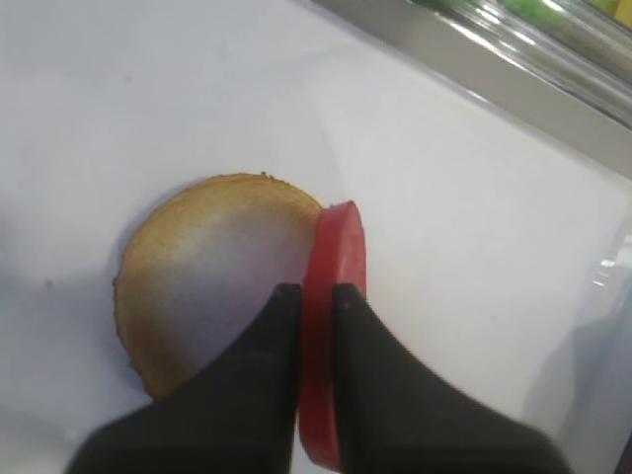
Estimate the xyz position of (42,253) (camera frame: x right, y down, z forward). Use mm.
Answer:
(-107, 12, 188)

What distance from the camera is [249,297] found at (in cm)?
18.5

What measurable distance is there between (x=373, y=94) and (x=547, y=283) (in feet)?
0.40

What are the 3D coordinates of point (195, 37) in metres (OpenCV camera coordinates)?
(-0.050, -0.075, 0.196)

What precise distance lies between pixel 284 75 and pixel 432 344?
136mm

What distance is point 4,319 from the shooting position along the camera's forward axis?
0.614 feet

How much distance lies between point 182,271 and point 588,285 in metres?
0.19

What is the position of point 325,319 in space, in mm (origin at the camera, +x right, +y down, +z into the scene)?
(2, 23, 115)

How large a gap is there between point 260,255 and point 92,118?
85mm

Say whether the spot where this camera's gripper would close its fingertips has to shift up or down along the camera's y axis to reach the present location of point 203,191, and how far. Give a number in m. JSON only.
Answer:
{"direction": "up", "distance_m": 0.037}

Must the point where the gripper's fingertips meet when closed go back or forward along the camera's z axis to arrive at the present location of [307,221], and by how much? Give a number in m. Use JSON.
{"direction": "forward", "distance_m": 0.065}

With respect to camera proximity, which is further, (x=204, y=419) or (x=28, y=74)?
(x=28, y=74)

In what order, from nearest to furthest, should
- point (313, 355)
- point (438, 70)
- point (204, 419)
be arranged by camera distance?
point (204, 419) → point (313, 355) → point (438, 70)

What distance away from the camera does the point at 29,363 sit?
18.9 cm

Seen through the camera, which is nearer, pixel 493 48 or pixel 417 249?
pixel 493 48

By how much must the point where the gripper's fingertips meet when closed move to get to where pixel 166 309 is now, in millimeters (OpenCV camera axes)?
(-56, 7, 57)

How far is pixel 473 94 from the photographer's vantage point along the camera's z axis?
219 millimetres

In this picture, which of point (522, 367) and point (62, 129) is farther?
point (522, 367)

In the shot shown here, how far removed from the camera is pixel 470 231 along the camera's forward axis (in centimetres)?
22.2

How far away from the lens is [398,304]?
0.22m

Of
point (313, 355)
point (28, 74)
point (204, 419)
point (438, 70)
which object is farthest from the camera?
point (438, 70)

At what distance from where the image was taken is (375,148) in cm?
21.2

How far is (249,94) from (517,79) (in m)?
0.11

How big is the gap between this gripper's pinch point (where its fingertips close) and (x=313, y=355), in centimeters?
1.1

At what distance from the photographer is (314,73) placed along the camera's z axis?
8.10 inches

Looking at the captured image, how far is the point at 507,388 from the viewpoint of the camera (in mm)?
228

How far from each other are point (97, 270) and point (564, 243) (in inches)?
8.19
